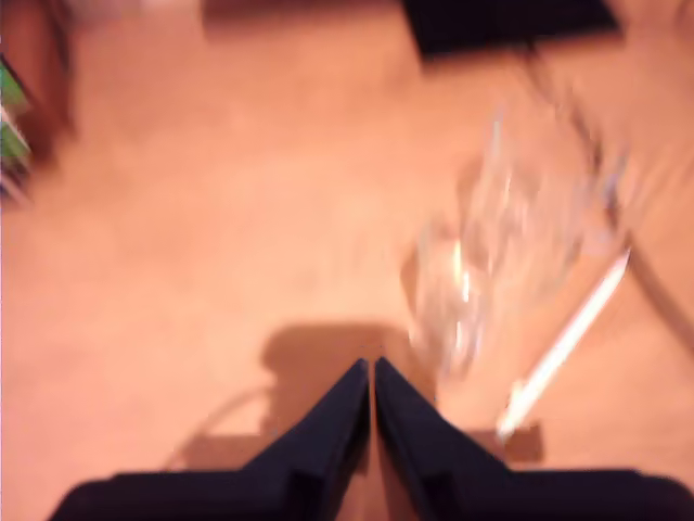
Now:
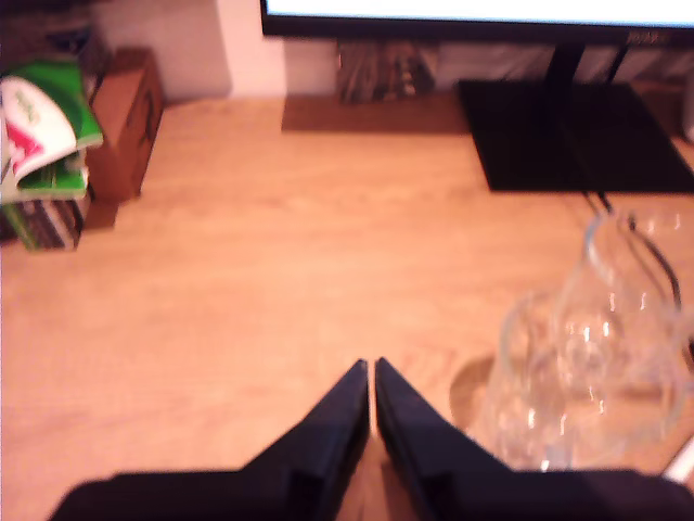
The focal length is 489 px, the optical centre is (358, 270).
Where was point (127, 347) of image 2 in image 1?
[108, 290]
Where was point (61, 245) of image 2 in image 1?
[17, 204]
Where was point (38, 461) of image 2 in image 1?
[61, 399]
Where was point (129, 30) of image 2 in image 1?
out of view
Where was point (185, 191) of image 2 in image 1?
[120, 124]
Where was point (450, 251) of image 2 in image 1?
[389, 143]
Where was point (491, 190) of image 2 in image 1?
[424, 68]
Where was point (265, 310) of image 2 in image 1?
[225, 234]
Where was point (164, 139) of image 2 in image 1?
[84, 68]
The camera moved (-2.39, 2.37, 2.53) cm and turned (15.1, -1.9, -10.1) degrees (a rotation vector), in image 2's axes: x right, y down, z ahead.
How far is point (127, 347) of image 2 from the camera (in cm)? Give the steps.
Match in image 1: (108, 290)
Lens distortion: small
Without the rotation = (108, 290) rotated by (-15.1, 1.9, 10.1) degrees = (109, 377)
Disparity in y = 377 - 347 = 30 px
Pixels from centre = 377 - 270 = 107 px
Depth = (focal length · move down - pixels from centre · move ahead) / disparity = (489 · 2.37 - 107 · 2.53) / 30 = (1158.93 - 270.71) / 30 = 888.22 / 30 = 29.6 cm
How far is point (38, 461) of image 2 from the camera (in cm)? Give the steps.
Match in image 1: (61, 399)
Lens distortion: small
Without the rotation = (61, 399) rotated by (-15.1, 1.9, 10.1) degrees = (25, 485)
Disparity in y = 485 - 461 = 24 px
Pixels from centre = 485 - 270 = 215 px
Depth = (focal length · move down - pixels from centre · move ahead) / disparity = (489 · 2.37 - 215 · 2.53) / 24 = (1158.93 - 543.95) / 24 = 614.98 / 24 = 25.6 cm
